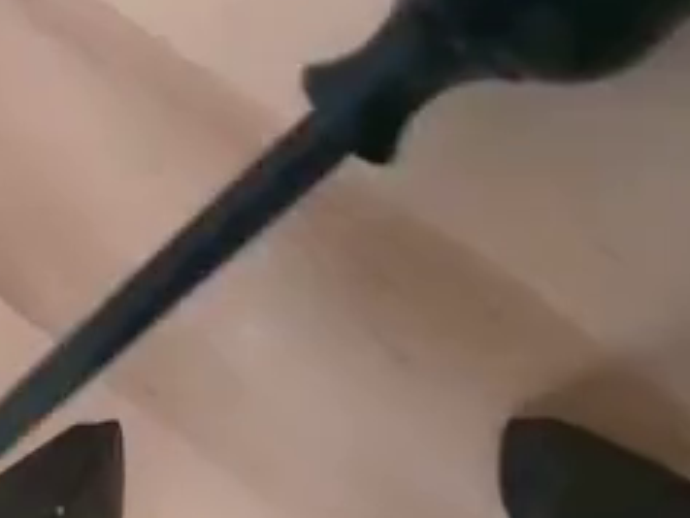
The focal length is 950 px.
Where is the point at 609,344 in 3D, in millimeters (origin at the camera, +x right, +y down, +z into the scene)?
(28, 9, 105)

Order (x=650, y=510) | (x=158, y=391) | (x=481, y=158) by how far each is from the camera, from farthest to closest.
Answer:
(x=158, y=391) > (x=481, y=158) > (x=650, y=510)

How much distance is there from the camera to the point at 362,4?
105 millimetres

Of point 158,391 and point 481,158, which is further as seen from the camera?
point 158,391

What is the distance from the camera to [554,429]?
0.102 m

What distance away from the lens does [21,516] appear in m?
0.073

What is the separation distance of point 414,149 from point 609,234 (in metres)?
0.023

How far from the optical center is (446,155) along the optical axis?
0.106 metres

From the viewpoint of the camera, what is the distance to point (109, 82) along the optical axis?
123 mm

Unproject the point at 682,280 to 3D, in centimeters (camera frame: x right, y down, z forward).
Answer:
(3.4, 0.2, 9.9)

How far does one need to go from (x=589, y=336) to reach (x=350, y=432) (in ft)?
0.112

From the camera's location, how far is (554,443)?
0.326 feet

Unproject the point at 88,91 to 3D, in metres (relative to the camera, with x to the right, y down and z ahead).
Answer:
(-0.035, -0.022, 0.124)

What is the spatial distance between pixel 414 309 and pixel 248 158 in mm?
28

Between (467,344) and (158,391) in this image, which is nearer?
(467,344)

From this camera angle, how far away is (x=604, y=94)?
0.097 m

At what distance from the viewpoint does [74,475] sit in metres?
0.081

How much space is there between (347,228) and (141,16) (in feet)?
0.123

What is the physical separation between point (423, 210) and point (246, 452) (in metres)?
0.045

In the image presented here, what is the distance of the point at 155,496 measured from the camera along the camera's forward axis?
142 mm

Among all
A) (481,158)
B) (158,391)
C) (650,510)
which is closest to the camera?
(650,510)
